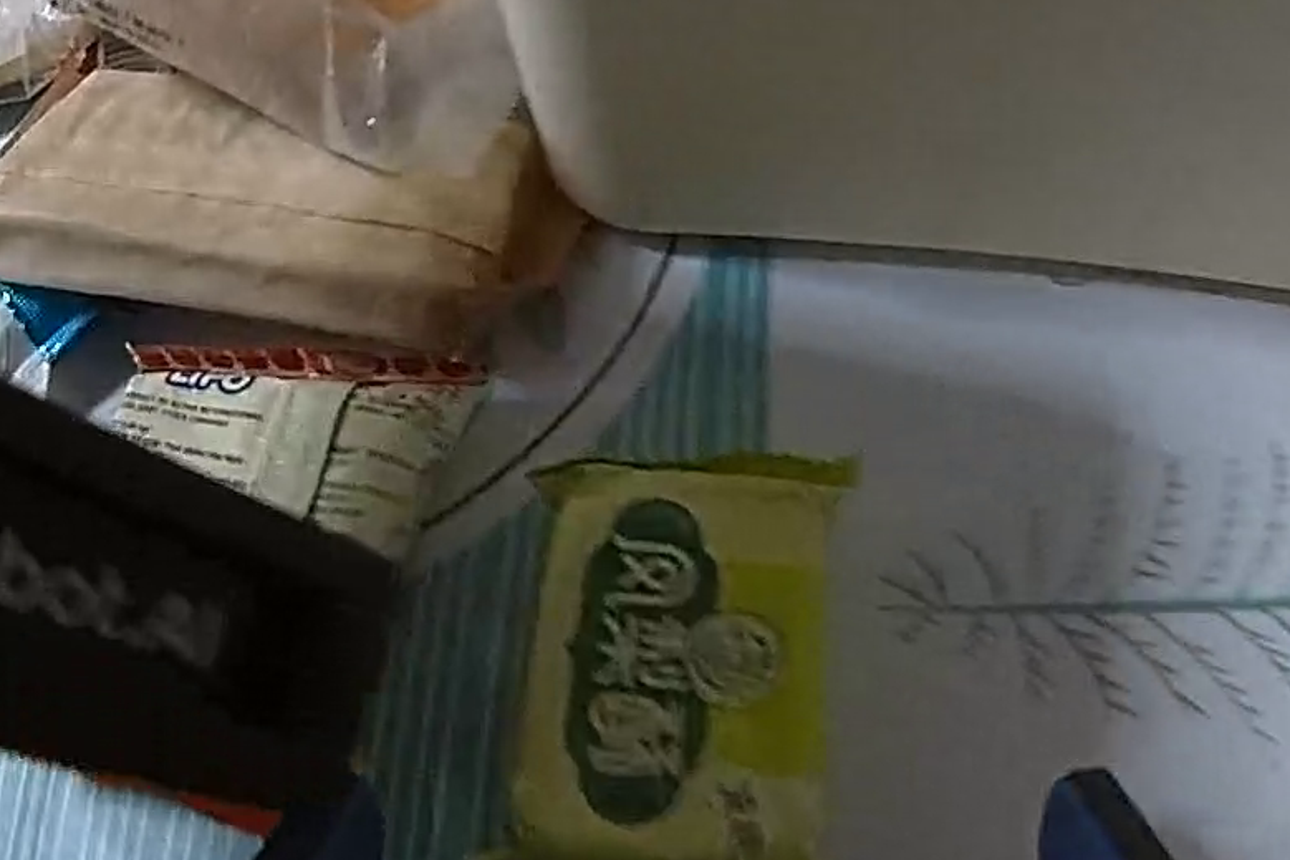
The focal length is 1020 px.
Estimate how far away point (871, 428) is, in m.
0.173
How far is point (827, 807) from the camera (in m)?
0.143
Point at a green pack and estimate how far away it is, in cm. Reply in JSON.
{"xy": [676, 693], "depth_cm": 13.6}
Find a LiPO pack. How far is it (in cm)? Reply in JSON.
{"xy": [312, 410], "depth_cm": 15.3}
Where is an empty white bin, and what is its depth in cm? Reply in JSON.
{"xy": [1039, 28], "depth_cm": 13.0}
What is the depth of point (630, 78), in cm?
14.9
